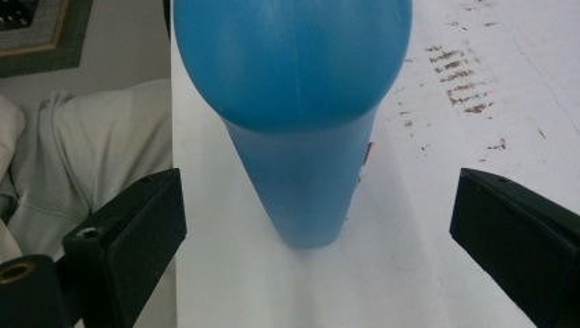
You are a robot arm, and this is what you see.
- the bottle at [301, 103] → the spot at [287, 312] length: 164 millimeters
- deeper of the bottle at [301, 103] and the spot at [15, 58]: The spot at [15, 58]
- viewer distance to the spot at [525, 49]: 250 millimeters
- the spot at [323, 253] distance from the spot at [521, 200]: 137 millimeters
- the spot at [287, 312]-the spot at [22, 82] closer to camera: The spot at [287, 312]
